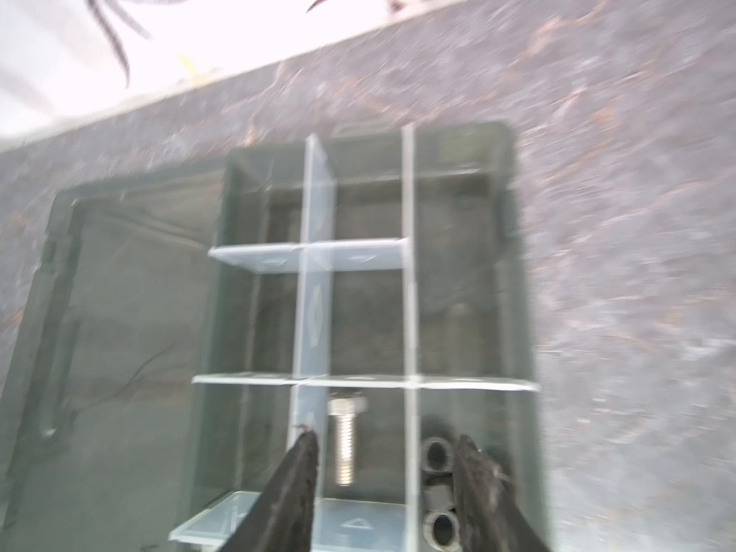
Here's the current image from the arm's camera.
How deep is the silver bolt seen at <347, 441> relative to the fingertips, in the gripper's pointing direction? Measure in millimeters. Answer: 69mm
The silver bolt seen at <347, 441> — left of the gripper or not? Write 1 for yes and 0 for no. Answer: 1
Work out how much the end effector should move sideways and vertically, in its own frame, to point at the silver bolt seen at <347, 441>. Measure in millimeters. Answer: left by 22mm, then down by 92mm
